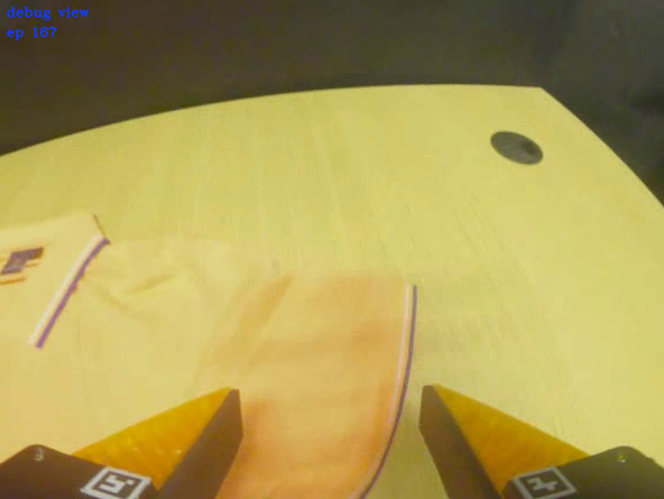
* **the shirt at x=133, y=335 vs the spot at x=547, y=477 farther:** the shirt at x=133, y=335
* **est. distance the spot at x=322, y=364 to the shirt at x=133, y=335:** 4.6 inches
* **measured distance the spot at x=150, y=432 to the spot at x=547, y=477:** 4.7 inches
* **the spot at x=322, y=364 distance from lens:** 7.4 inches
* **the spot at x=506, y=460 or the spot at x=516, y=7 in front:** the spot at x=506, y=460
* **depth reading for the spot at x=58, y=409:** 6.1 inches
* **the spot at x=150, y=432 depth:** 3.9 inches
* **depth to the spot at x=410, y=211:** 10.3 inches
